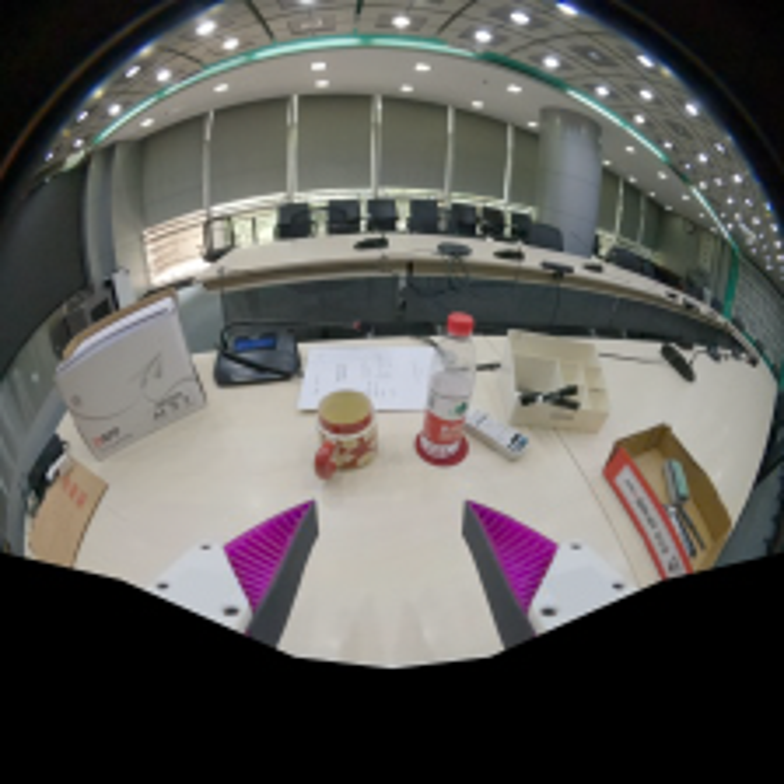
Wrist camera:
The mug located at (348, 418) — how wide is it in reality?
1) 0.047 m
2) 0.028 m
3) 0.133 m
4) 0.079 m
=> 4
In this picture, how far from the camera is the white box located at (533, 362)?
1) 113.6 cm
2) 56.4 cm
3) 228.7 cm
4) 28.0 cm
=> 2
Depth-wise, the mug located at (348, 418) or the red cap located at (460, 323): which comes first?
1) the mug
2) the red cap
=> 2
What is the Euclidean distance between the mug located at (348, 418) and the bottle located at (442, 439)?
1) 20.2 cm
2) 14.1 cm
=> 2
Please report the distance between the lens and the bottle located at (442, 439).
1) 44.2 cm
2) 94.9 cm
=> 1
